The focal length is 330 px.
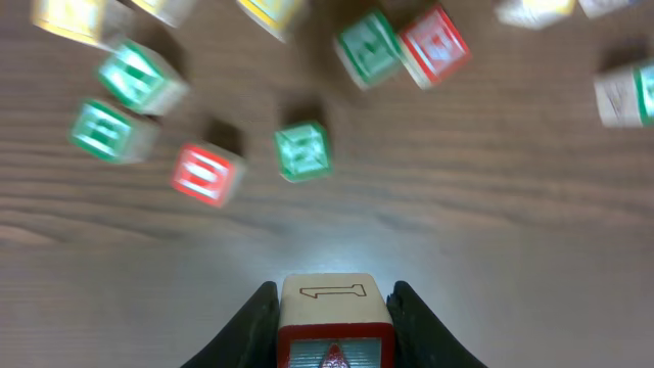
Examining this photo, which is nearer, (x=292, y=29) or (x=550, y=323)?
(x=292, y=29)

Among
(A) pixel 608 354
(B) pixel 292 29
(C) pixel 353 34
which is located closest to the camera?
(C) pixel 353 34

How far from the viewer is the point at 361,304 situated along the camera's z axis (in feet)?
0.280

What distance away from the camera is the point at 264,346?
7.7 cm

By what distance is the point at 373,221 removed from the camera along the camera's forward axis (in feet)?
0.794

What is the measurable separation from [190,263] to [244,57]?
0.503 feet

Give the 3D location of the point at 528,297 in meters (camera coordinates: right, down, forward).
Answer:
(0.153, 0.087, 0.253)

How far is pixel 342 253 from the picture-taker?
0.246 m

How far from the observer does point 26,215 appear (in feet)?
0.789

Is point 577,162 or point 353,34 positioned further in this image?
point 577,162

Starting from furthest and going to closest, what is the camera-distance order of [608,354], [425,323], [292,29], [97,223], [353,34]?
[608,354] → [97,223] → [292,29] → [353,34] → [425,323]

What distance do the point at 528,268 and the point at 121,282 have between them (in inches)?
12.17

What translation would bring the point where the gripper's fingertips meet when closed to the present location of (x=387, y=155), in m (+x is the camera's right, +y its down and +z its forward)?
(0.042, -0.054, 0.139)

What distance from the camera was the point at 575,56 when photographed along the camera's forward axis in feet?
0.731

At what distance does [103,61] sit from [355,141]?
179mm

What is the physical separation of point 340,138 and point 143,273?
0.587 ft

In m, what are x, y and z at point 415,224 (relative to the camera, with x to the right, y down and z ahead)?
(0.063, 0.029, 0.243)

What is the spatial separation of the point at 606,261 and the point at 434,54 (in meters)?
0.207

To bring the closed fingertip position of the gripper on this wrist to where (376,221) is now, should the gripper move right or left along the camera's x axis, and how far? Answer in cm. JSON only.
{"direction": "right", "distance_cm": 3.5}

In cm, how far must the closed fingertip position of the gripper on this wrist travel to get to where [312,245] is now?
15.1

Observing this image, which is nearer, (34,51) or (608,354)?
(34,51)

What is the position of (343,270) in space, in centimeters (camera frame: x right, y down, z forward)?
(1.1, 6.4, 24.9)

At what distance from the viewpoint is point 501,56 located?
22.3cm

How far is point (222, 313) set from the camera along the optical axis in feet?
0.835

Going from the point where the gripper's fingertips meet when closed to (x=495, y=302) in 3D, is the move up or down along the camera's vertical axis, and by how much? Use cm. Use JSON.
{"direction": "down", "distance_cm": 5.7}

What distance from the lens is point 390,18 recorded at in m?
0.218

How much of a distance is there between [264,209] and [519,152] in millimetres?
186
